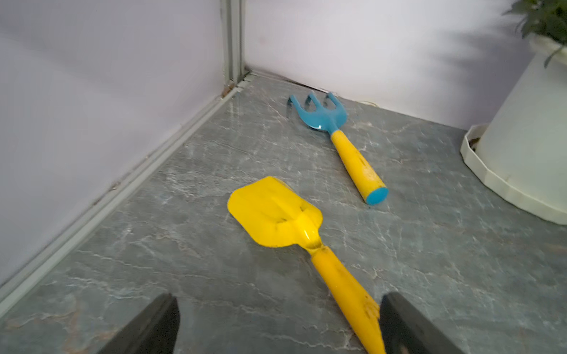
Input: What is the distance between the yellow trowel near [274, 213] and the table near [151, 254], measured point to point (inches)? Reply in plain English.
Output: About 4.2 inches, straight-line.
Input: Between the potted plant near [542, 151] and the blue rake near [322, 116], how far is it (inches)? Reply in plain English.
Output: Around 8.9 inches.
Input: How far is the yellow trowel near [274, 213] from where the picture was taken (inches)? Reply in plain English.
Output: Approximately 8.3 inches.
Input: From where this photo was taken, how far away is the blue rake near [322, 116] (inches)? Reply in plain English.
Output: About 13.0 inches from the camera.
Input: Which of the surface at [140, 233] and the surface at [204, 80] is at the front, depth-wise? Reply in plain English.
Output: Closer: the surface at [140, 233]
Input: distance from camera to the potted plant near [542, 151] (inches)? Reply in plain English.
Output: Close to 9.9 inches.
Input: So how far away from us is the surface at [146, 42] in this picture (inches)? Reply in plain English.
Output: Its depth is about 11.1 inches.
